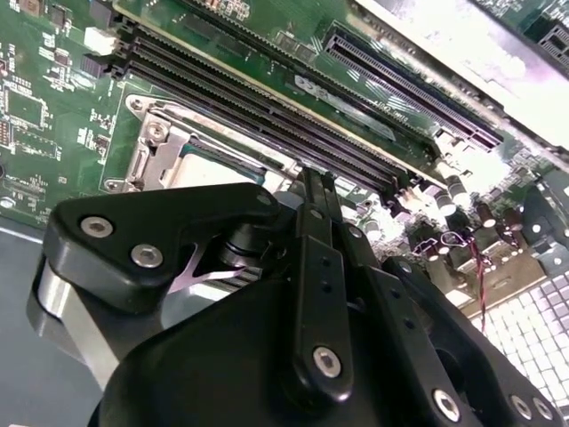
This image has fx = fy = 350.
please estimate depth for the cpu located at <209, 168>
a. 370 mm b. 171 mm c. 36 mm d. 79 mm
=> b
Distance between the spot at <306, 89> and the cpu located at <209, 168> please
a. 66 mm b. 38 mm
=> a
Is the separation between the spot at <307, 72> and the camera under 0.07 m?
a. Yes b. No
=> b
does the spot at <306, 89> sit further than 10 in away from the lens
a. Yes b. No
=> b
